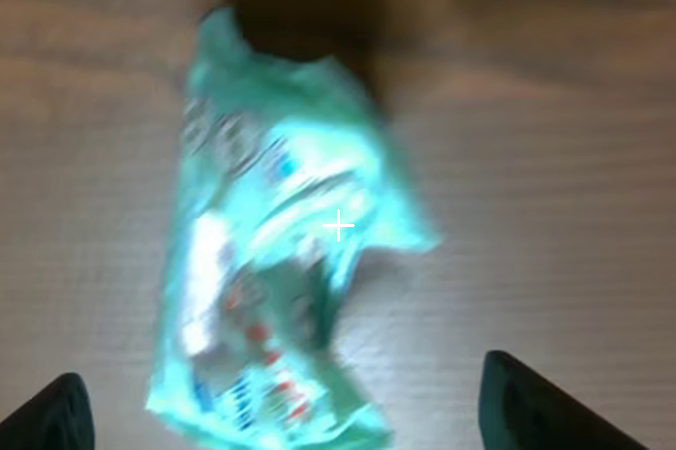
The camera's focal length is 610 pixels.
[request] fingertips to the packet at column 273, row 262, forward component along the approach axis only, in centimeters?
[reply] 5.1 cm
